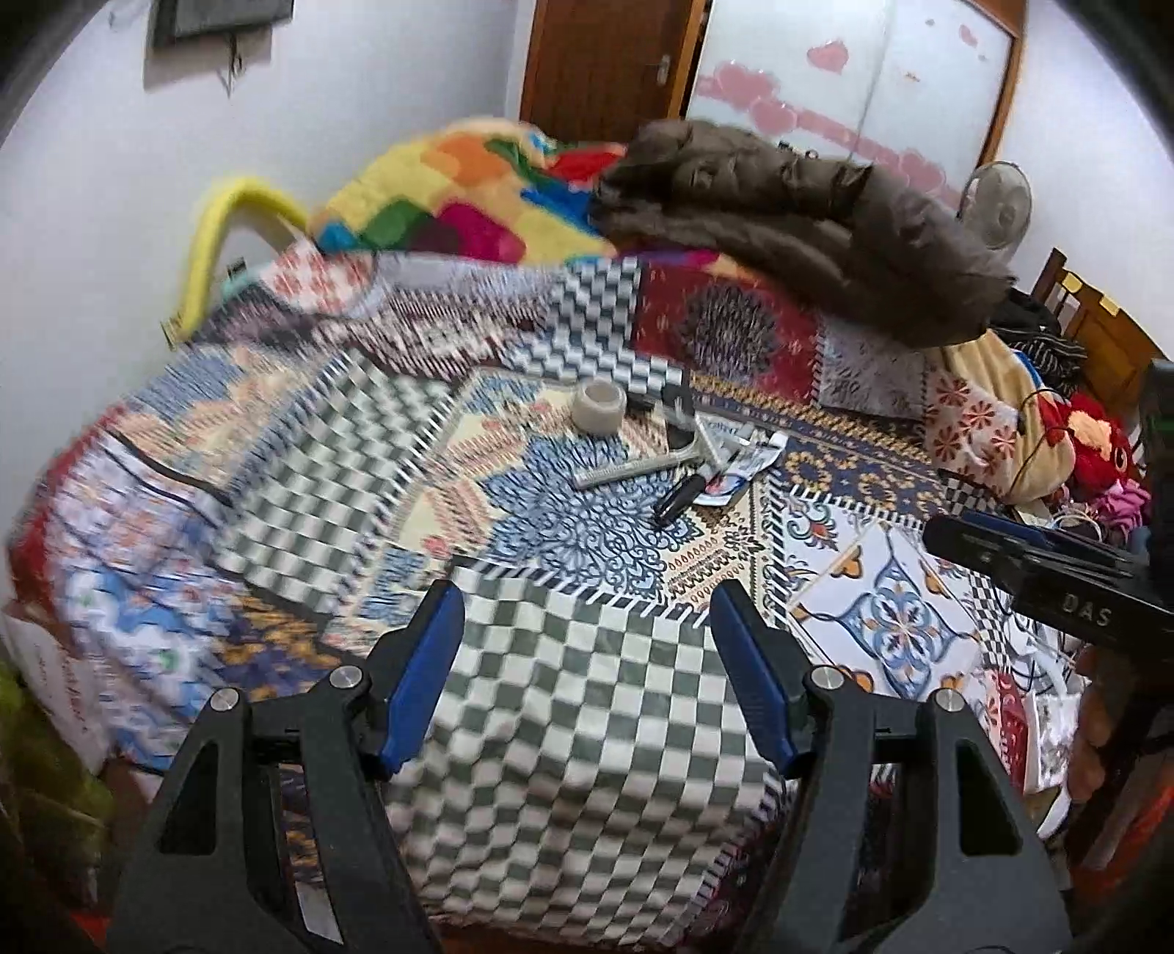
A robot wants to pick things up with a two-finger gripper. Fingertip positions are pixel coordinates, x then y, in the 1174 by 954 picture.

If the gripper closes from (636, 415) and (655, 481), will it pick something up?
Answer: No

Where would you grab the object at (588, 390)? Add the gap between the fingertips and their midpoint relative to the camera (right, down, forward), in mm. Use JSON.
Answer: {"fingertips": [[558, 410], [635, 424]], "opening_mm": 57, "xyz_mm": [6, -40, 327]}

